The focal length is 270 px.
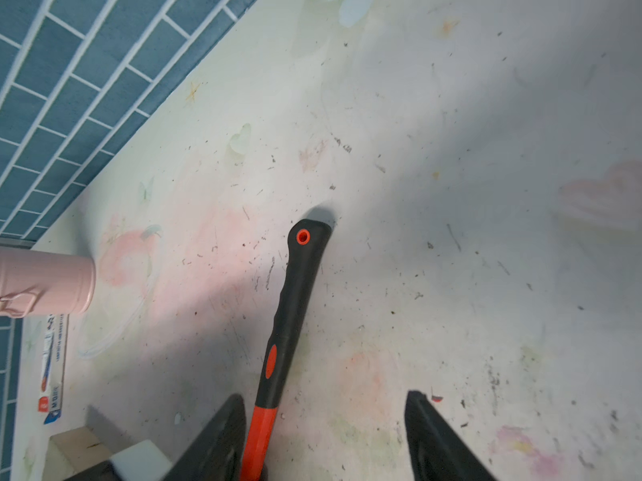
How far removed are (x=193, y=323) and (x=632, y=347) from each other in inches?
13.34

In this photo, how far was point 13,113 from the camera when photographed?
1.346 ft

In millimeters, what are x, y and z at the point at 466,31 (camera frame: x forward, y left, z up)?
(198, -103, 138)

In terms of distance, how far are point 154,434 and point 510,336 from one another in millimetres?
368

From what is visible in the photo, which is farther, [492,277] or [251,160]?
[251,160]

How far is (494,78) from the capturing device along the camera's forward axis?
7.19 inches

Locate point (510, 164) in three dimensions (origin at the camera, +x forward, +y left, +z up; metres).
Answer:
(0.169, -0.117, 0.043)

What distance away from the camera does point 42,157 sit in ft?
1.61

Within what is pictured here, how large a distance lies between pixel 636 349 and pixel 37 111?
2.272 feet

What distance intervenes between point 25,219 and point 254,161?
2.287 ft

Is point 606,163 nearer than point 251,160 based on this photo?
Yes

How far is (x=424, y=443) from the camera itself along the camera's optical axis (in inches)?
2.86

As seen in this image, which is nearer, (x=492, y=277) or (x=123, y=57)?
(x=492, y=277)

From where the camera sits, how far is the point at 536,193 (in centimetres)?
16.0

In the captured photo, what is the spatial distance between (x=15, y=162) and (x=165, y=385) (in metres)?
0.50

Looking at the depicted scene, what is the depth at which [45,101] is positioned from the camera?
0.41 meters

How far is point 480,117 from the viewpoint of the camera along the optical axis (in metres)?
0.18

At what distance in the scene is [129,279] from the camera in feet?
1.27

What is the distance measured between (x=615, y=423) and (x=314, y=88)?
0.29m

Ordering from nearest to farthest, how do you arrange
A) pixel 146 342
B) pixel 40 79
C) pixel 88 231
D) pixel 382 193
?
pixel 382 193 → pixel 146 342 → pixel 40 79 → pixel 88 231

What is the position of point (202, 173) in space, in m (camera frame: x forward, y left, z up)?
(0.335, 0.147, 0.077)

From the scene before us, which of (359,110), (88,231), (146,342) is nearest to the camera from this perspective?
(359,110)

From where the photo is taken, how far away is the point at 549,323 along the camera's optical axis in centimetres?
14.7
